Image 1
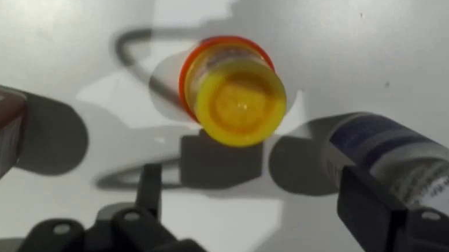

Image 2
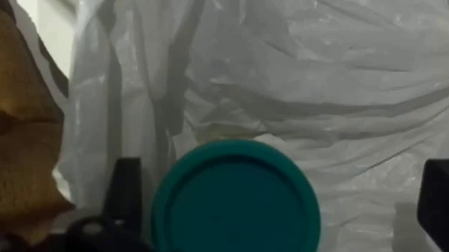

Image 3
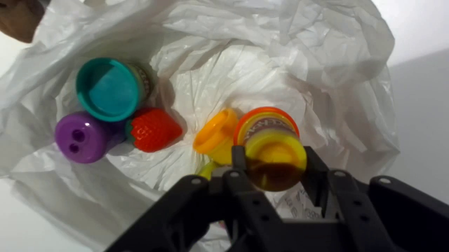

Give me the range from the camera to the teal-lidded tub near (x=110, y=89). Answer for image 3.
20 centimeters
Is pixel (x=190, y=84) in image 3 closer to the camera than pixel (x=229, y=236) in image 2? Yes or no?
no
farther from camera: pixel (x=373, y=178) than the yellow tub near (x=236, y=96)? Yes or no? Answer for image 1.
no
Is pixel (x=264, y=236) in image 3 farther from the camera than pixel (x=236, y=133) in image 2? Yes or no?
no
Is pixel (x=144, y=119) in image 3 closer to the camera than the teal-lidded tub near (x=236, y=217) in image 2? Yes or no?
no
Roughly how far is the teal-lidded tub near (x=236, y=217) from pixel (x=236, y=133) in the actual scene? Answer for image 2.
5 centimeters
